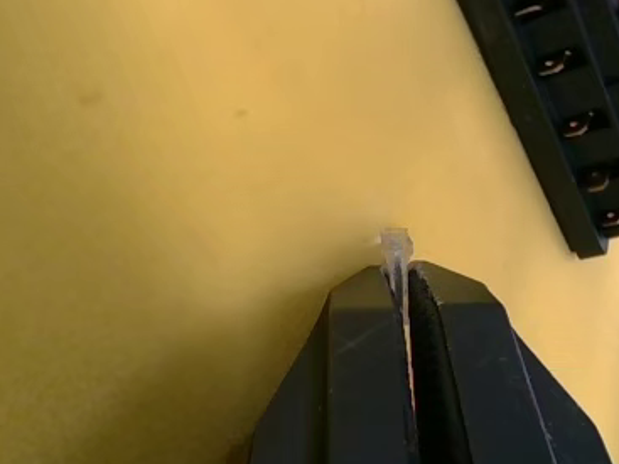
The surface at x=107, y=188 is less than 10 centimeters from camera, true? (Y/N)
Y

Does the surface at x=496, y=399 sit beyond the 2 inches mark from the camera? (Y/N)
Y

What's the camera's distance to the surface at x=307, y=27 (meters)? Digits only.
0.104

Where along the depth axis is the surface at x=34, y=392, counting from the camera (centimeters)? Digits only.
6.4

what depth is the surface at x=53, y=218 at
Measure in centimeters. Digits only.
6.7

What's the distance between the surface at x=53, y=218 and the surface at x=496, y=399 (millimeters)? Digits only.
48

